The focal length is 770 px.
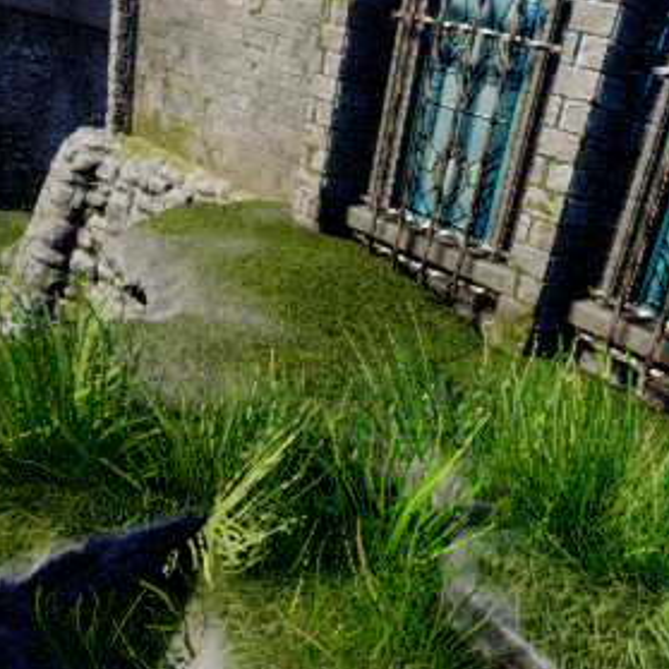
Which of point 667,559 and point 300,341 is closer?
point 667,559

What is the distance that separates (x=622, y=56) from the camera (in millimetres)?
5977

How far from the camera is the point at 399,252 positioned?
833 centimetres

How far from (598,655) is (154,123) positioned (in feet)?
33.8

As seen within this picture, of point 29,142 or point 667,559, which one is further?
point 29,142

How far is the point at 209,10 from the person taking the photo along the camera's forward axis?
1043 centimetres

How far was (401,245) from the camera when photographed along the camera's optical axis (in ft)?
26.5

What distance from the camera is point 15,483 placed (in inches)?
141

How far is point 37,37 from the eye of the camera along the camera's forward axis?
38011 millimetres

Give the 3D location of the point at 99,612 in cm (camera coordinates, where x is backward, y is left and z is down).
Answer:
(-345, 98, 122)

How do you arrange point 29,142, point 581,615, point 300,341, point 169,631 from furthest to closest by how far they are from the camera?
point 29,142 > point 300,341 > point 169,631 > point 581,615

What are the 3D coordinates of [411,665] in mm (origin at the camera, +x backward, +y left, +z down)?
(-3024, -323, 1361)

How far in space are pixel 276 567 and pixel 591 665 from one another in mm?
1464

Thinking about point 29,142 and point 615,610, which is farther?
point 29,142

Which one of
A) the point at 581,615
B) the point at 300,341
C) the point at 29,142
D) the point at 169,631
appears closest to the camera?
the point at 581,615

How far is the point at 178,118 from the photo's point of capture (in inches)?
442

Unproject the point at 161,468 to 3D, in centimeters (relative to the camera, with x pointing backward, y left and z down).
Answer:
(-386, 79, 67)

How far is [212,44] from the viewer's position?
34.3ft

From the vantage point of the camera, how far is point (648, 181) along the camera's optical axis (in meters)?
6.04

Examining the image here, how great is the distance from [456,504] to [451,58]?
536 cm

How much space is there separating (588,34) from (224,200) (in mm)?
5370

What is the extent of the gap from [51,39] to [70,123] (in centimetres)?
351

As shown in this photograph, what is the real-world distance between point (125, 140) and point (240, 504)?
9297 mm
